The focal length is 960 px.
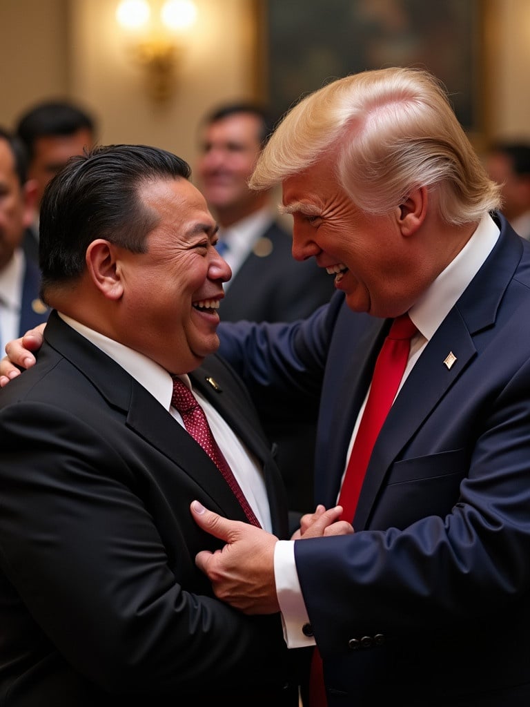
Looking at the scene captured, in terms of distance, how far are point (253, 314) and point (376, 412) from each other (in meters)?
1.70

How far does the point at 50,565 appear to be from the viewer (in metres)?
1.82

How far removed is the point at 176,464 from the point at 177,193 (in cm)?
61

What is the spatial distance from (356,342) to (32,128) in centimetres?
301

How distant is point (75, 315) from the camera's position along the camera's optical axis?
2143 mm

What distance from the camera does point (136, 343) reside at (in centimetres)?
215

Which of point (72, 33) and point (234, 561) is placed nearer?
point (234, 561)

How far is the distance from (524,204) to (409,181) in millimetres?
4870

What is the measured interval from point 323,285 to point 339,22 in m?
4.02

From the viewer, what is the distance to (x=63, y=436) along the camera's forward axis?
1.86 meters

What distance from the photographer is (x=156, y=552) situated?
190 centimetres

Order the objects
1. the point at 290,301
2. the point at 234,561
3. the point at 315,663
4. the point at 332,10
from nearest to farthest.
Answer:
the point at 234,561 < the point at 315,663 < the point at 290,301 < the point at 332,10

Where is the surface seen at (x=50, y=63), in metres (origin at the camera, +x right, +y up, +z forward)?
(-1.68, 2.27, 7.48)

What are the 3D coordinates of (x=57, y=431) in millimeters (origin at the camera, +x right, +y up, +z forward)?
(-402, -152, 1858)

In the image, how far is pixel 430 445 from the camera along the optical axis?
2053 millimetres

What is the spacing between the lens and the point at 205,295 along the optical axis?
2244 millimetres

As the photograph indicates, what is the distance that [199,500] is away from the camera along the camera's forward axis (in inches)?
80.8

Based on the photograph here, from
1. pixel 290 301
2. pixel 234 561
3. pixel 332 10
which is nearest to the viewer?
pixel 234 561

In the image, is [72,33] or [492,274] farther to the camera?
[72,33]

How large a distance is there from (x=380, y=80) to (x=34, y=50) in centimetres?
588

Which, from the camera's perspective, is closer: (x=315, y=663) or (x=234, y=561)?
(x=234, y=561)

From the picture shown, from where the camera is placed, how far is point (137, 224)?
6.87 feet

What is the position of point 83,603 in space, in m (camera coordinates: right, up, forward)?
(-0.34, -0.47, 1.82)
